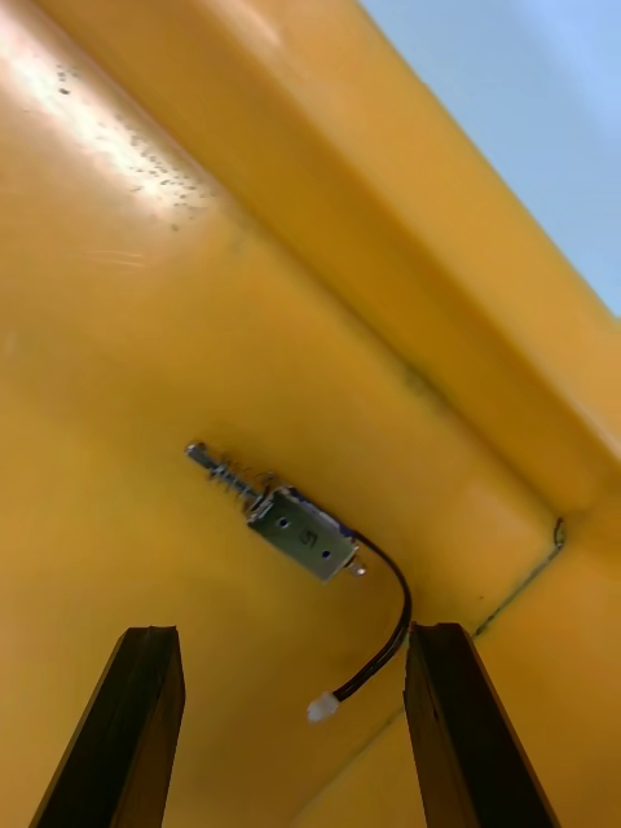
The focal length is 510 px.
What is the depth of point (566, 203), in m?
0.148
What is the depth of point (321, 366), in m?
0.144
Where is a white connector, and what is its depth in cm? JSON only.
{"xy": [326, 705], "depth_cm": 15.2}
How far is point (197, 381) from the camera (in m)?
0.138
